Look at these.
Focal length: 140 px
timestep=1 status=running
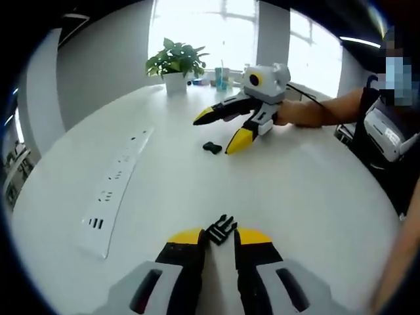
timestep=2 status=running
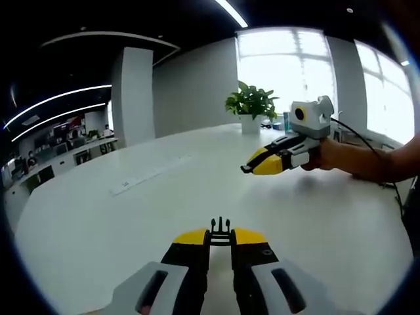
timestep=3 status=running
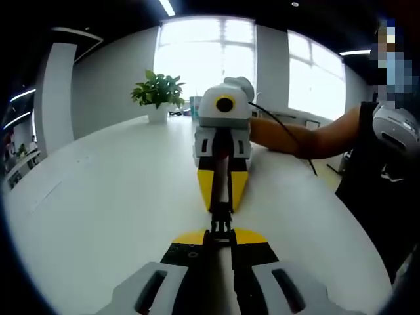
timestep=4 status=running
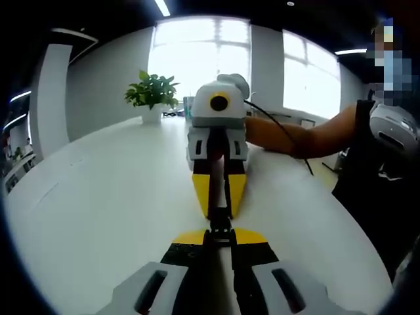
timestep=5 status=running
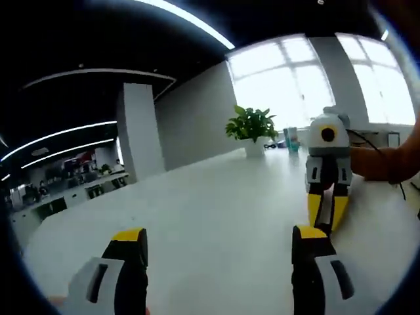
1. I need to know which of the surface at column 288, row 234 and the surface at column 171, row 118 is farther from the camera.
The surface at column 171, row 118 is further away.
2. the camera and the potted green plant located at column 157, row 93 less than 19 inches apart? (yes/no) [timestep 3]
no
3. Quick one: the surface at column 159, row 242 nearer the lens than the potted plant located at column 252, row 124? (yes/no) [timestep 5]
yes
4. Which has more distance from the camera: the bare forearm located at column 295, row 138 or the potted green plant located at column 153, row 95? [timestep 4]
The potted green plant, by depth.
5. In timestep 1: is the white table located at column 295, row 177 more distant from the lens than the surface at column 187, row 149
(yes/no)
no
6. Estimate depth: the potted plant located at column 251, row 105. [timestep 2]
Estimated at 31.3 inches.
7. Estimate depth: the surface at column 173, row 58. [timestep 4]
It's about 69.5 inches away.
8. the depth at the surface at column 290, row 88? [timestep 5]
Looks like 71.4 inches.
